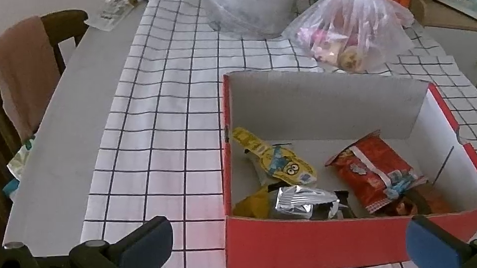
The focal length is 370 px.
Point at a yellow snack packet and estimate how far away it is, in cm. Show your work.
Location: (278, 161)
Endpoints: (236, 141), (315, 180)
Span in the image = sqrt((315 - 236)^2 + (180 - 141)^2) = 88 px
Physical span: about 10.6 cm
Depth = focal length * physical span / span in the image = 370 * 10.6 / 88 = 44.6 cm
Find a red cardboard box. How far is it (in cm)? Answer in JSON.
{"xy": [317, 112], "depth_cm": 49.4}
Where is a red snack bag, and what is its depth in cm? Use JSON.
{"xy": [378, 175], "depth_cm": 43.8}
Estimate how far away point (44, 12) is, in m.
0.916
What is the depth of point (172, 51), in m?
0.657
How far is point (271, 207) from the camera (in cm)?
38.5
